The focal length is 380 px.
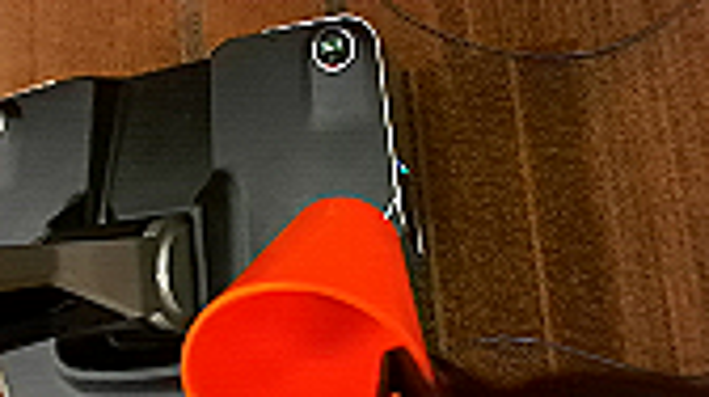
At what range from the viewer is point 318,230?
17.3 centimetres

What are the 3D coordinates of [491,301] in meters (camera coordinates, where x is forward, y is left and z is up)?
(0.676, -0.244, -0.184)

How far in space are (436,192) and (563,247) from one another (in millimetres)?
236

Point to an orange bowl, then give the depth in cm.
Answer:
(310,310), 17.0 cm

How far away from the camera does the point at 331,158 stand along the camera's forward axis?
44.3 centimetres

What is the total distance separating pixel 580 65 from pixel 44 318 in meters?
0.81

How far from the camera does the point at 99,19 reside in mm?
884

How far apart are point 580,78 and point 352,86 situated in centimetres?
46.8

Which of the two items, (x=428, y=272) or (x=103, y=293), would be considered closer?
(x=103, y=293)

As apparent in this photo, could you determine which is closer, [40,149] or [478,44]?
[40,149]

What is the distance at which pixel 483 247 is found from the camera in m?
0.69

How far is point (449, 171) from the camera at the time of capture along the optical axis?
70.4 cm

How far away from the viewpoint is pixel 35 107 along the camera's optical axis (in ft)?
1.86

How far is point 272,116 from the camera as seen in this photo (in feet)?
1.54

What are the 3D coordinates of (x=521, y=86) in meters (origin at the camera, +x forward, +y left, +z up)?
(0.691, -0.304, 0.203)

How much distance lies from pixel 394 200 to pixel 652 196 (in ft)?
1.68

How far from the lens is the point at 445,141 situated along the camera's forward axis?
2.326 ft
